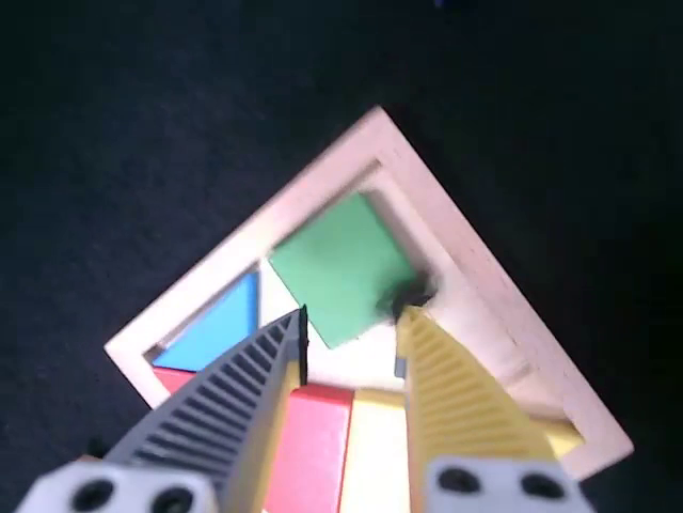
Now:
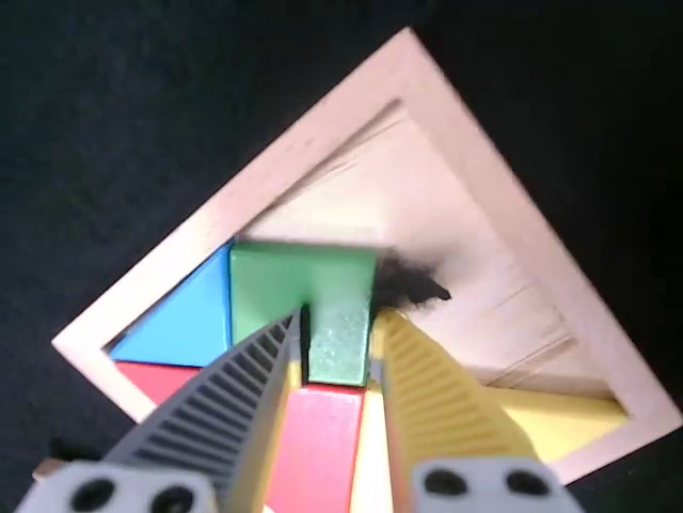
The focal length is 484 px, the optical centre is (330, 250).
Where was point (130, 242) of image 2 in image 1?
[173, 267]
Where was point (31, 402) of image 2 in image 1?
[79, 403]
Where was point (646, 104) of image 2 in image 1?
[571, 166]
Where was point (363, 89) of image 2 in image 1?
[350, 152]
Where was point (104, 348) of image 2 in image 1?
[145, 355]
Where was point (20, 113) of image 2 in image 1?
[103, 167]
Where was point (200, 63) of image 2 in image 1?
[235, 134]
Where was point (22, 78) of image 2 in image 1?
[108, 142]
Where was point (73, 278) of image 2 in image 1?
[126, 295]
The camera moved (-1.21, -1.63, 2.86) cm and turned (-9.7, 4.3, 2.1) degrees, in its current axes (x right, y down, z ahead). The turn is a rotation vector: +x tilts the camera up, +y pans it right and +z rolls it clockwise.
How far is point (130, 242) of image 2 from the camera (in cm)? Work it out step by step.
Same point in image 1: (173, 267)
Lens distortion: small
Without the rotation = (173, 267) rotated by (9.7, -4.3, -2.1) degrees = (130, 191)
Disparity in y = 191 - 242 = -51 px
Pixels from centre = 191 - 250 = -59 px
Depth = (focal length * move down - pixels from centre * move ahead) / disparity = (484 * (-1.63) - (-59) * 2.86) / (-51) = (-788.92 - (-168.74)) / (-51) = -620.18 / (-51) = 12.2 cm
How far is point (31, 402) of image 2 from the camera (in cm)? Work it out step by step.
Same point in image 1: (79, 403)
Lens distortion: small
Without the rotation = (79, 403) rotated by (9.7, -4.3, -2.1) degrees = (47, 331)
Disparity in y = 331 - 402 = -71 px
Pixels from centre = 331 - 250 = 81 px
Depth = (focal length * move down - pixels from centre * move ahead) / disparity = (484 * (-1.63) - 81 * 2.86) / (-71) = (-788.92 - 231.66) / (-71) = -1020.58 / (-71) = 14.4 cm
